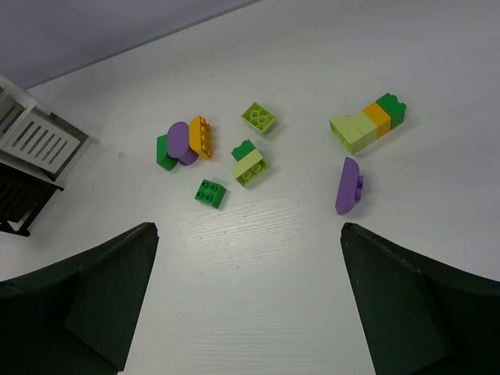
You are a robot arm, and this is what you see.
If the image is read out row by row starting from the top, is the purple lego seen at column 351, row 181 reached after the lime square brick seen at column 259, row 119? yes
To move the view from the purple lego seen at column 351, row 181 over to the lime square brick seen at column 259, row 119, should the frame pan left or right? left
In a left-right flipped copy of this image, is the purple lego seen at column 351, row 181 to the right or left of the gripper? left
